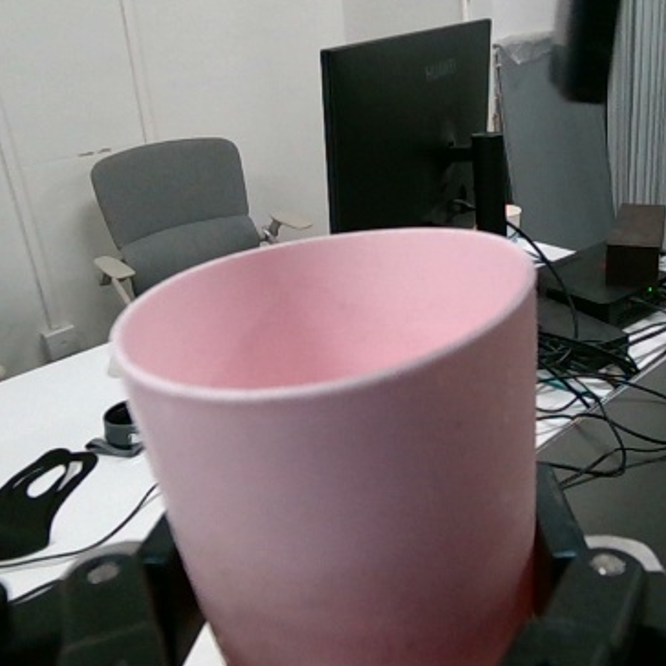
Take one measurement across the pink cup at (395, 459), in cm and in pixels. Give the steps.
Actual span ≈ 5.7 cm
Edge pixels: (150, 459), (533, 459)
Span in pixels = 533 - 150 = 383 px
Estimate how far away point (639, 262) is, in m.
1.113
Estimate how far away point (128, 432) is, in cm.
86.7
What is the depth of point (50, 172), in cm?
205.1
